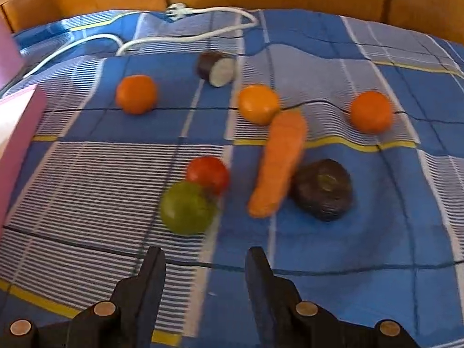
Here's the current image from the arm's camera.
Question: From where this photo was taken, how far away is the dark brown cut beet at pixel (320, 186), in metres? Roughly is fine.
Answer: 0.17 metres

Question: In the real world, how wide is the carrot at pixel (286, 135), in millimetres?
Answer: 24 millimetres

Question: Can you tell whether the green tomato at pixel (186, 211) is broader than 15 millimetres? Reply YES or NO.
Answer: YES

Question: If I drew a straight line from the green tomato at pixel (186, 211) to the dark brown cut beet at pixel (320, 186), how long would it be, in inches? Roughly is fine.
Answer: 3 inches

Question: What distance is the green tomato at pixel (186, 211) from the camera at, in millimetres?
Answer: 165 millimetres

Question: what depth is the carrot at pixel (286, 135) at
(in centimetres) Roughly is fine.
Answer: 20 centimetres

